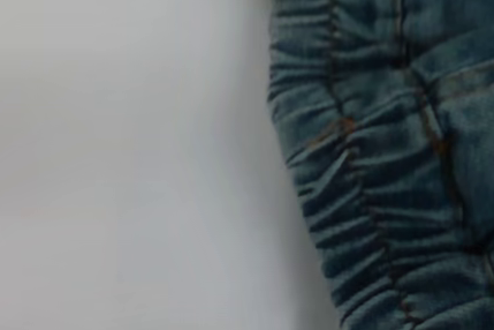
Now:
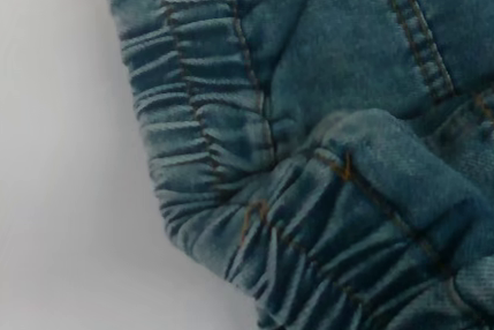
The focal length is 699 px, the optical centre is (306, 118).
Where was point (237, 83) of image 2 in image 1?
out of view
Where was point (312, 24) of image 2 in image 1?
out of view
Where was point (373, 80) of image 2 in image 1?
out of view
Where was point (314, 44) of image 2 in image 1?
out of view
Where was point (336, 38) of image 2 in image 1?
out of view
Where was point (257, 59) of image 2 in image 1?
out of view
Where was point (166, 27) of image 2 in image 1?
out of view
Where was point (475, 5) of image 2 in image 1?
out of view
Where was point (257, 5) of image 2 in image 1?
out of view
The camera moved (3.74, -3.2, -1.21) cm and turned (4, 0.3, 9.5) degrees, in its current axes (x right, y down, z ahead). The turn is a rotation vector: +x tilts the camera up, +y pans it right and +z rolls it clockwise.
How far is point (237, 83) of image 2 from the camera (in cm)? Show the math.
In image 1: out of view, so can't triangulate
Depth ≈ 24.1 cm
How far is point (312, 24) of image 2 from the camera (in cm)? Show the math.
In image 1: out of view, so can't triangulate
Depth ≈ 24.2 cm
